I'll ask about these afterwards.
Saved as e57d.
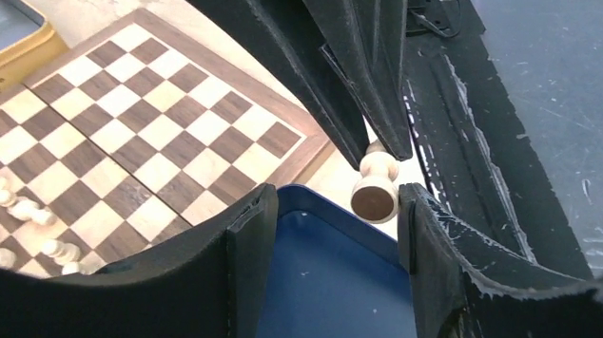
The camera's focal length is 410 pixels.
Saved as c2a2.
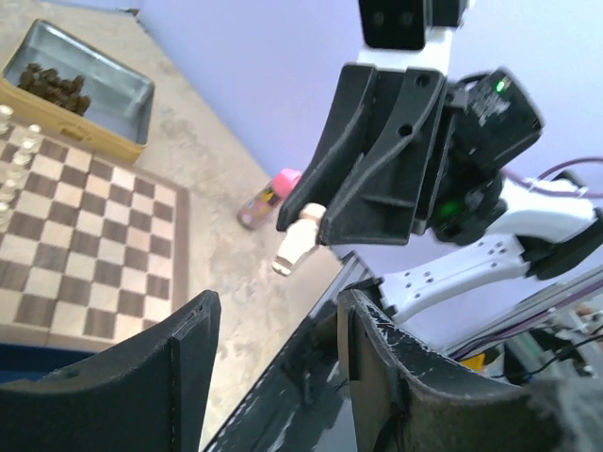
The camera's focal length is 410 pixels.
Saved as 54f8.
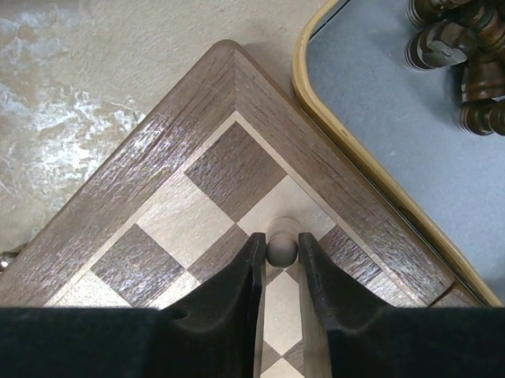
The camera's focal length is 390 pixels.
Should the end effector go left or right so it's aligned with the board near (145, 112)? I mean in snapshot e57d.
Left, as far as I can tell.
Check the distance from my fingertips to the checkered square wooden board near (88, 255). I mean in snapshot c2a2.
That's about 37.5 cm.
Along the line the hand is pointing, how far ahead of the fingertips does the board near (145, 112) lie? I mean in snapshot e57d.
18.7 cm.
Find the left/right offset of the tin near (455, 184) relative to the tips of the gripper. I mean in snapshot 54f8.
That's 8.3 cm to the right.
